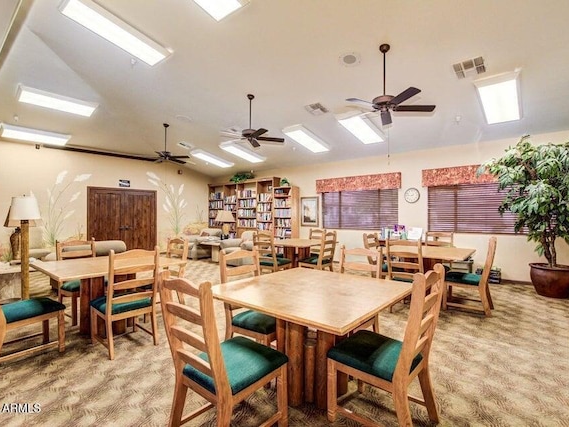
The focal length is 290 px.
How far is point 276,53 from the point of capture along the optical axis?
3397 mm

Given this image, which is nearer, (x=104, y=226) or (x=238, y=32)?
(x=238, y=32)

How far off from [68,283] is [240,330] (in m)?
2.41

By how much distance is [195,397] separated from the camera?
195cm

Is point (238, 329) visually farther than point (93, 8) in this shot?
No

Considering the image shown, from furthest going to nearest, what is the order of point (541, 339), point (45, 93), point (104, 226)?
point (104, 226) → point (45, 93) → point (541, 339)

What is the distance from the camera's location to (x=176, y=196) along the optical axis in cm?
880

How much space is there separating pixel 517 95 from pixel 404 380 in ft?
13.1

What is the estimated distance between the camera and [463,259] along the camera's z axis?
335 centimetres

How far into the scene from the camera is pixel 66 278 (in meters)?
2.41

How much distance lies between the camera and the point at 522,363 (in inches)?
92.1

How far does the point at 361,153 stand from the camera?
6249 mm

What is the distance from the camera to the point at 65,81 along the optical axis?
4466 mm

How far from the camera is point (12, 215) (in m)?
3.01

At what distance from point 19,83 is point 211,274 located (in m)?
4.19

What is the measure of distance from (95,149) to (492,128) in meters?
8.43

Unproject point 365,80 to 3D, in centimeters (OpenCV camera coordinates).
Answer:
(103, -169, 367)

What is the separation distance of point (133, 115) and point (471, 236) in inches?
268

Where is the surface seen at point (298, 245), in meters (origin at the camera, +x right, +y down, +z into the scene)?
(0.23, 0.52, 4.76)

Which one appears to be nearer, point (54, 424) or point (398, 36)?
point (54, 424)

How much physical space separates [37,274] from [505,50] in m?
8.12

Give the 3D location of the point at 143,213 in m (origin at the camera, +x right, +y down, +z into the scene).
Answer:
(-3.88, 0.00, 8.10)

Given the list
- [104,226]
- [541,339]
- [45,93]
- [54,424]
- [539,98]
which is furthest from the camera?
[104,226]
